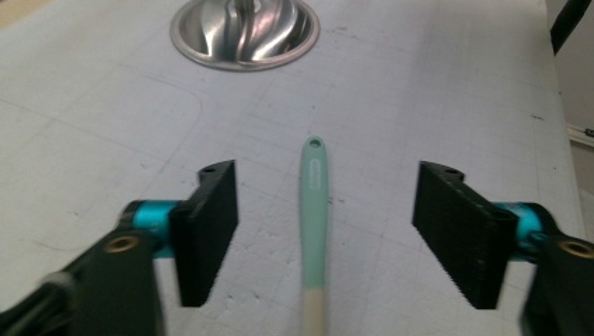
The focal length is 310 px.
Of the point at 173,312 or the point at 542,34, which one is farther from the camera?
the point at 542,34

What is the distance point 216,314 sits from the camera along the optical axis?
16.0 cm

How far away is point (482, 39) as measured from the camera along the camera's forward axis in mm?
318

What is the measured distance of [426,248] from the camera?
0.613 ft

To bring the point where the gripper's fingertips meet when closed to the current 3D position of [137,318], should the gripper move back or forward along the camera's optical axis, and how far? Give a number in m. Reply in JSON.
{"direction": "back", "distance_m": 0.066}

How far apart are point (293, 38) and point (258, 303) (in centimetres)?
23.8

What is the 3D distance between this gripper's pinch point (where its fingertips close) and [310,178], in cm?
8.9

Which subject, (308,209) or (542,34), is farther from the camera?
(542,34)

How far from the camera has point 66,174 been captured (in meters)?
0.20

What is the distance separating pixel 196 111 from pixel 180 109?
0.044 feet

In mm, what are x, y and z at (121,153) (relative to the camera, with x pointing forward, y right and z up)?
(216, -125, 11)

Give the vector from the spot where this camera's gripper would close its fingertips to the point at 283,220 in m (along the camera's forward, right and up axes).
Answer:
(0.078, -0.018, -0.026)

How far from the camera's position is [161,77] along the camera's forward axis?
10.30 inches

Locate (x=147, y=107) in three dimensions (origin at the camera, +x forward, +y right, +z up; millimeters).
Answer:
(241, -119, 49)

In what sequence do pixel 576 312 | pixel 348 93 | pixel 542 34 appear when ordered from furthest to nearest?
pixel 542 34, pixel 348 93, pixel 576 312

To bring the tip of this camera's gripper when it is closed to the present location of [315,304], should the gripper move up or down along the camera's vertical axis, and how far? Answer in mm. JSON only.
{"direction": "down", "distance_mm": 66}

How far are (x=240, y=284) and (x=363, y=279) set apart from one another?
0.230 ft

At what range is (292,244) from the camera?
0.602ft

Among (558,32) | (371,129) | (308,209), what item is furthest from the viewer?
(558,32)

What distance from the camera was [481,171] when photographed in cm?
22.0

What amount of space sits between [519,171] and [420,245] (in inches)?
4.10

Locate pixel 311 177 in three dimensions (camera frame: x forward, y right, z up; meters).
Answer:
(0.203, 0.010, -0.006)

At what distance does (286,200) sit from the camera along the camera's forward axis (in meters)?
0.20

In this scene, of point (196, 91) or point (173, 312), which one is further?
point (196, 91)

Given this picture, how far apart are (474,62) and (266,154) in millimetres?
229

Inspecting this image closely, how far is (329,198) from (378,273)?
0.06 metres

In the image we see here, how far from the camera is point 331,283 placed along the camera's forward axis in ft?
0.57
